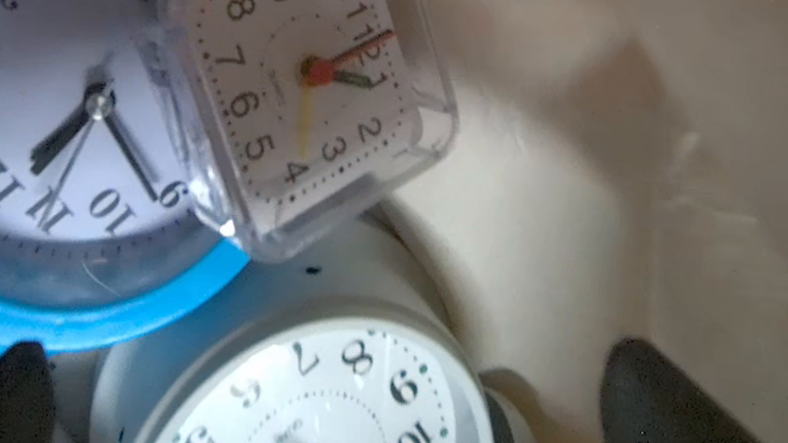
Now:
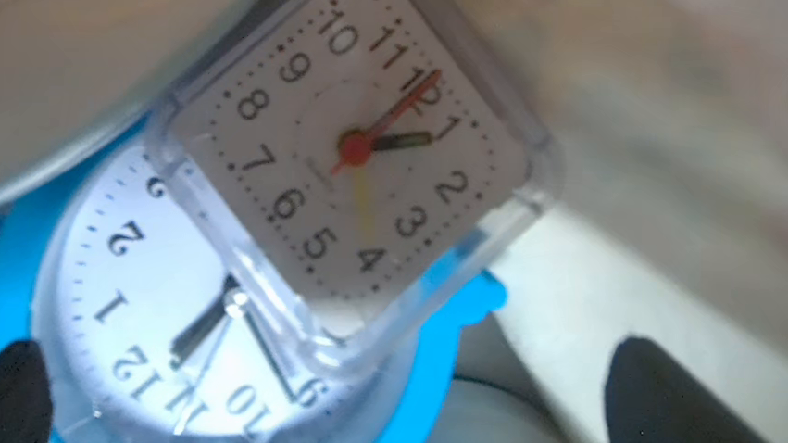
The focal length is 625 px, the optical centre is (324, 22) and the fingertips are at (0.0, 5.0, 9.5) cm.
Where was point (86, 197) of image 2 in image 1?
out of view
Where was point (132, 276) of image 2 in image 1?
out of view
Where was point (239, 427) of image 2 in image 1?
[103, 229]
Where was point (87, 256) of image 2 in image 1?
out of view
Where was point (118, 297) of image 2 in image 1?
out of view
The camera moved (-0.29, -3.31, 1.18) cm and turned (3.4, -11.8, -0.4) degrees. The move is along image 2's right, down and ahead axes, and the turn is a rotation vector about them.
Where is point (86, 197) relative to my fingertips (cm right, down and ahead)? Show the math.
In image 1: out of view, so can't triangulate
Estimated depth ~ 14.5 cm
Right of the camera ~ -5.5 cm
Down from the camera ~ 3.8 cm
From the fingertips = (right, down, depth) - fingertips = (-5.5, 3.8, 14.5) - (0.0, 5.0, 9.5) = (-5.5, -1.2, 5.0) cm
Would the fingertips close on that exact spot? no
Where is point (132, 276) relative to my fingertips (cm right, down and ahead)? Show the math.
In image 1: out of view, so can't triangulate
Estimated depth ~ 14.8 cm
Right of the camera ~ -4.6 cm
Down from the camera ~ 5.6 cm
From the fingertips = (right, down, depth) - fingertips = (-4.6, 5.6, 14.8) - (0.0, 5.0, 9.5) = (-4.6, 0.6, 5.3) cm
Would the fingertips close on that exact spot? no
